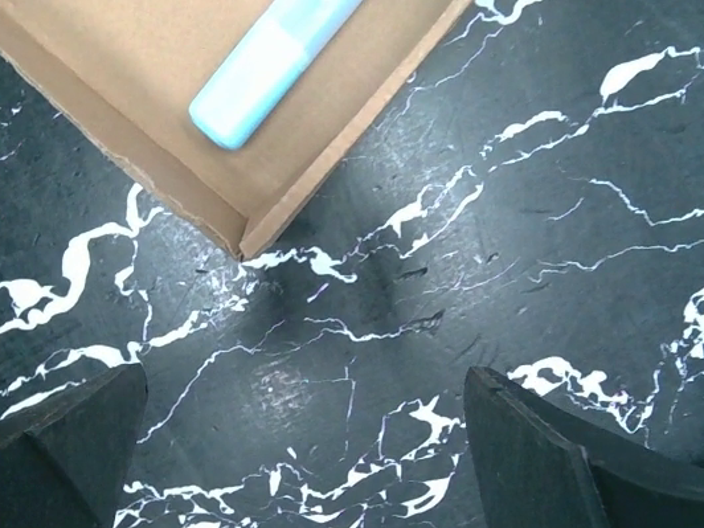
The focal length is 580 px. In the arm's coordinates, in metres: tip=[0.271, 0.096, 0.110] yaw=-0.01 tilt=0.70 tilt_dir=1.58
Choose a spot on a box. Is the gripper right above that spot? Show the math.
Box: pixel (117, 49)
Spot straight below the gripper: (312, 312)
Offset right in the picture ≈ -0.074 m
Offset up in the picture ≈ 0.104 m
Picture right, in the arm's axes = (cos(yaw), sin(yaw)) = (cos(-0.01), sin(-0.01)) = (1.000, -0.010)
Picture up, in the arm's axes = (-sin(yaw), cos(yaw)) = (0.010, 1.000)
Move = offset right × picture right + offset up × picture up = -0.074 × (1.000, -0.010) + 0.104 × (0.010, 1.000) = (-0.073, 0.105) m
Target = tip + move = (0.271, 0.096) + (-0.073, 0.105) = (0.198, 0.201) m
Distance to move = √((-0.073)² + 0.105²) = 0.128 m
Lined up (within 0.02 m)? 0.128 ≥ 0.02, so no
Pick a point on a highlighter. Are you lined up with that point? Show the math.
Highlighter: pixel (289, 36)
Spot straight below the gripper: (312, 312)
Offset right in the picture ≈ -0.007 m
Offset up in the picture ≈ 0.104 m
Picture right, in the arm's axes = (cos(yaw), sin(yaw)) = (cos(-0.01), sin(-0.01)) = (1.000, -0.010)
Picture up, in the arm's axes = (-sin(yaw), cos(yaw)) = (0.010, 1.000)
Move = offset right × picture right + offset up × picture up = -0.007 × (1.000, -0.010) + 0.104 × (0.010, 1.000) = (-0.006, 0.104) m
Target = tip + move = (0.271, 0.096) + (-0.006, 0.104) = (0.265, 0.200) m
Distance to move = √((-0.006)² + 0.104²) = 0.104 m
Lined up (within 0.02 m)? 0.104 ≥ 0.02, so no
